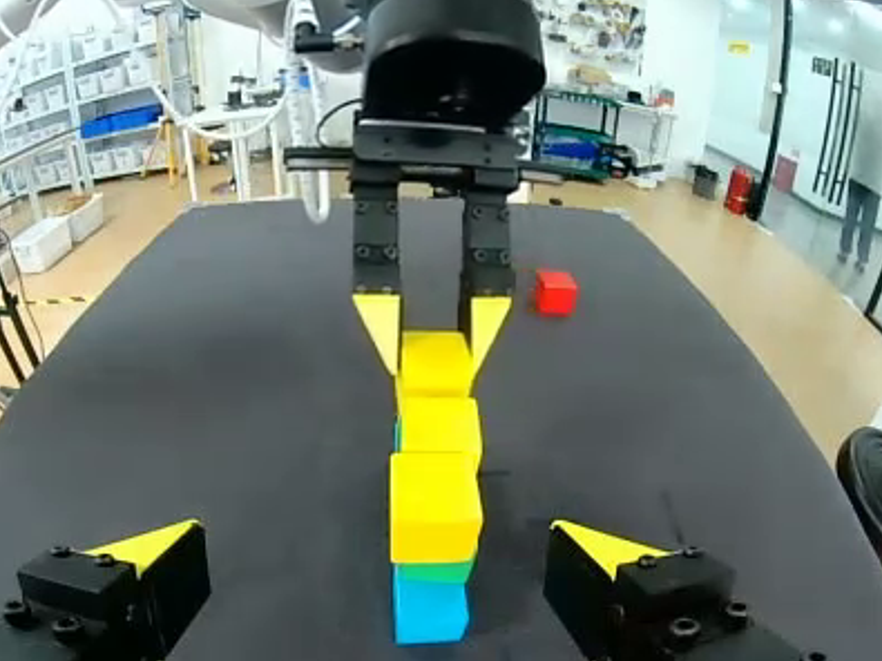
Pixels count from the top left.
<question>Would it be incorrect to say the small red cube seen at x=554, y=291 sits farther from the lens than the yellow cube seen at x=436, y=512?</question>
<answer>no</answer>
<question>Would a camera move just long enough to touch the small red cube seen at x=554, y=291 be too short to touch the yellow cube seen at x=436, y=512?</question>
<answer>no</answer>
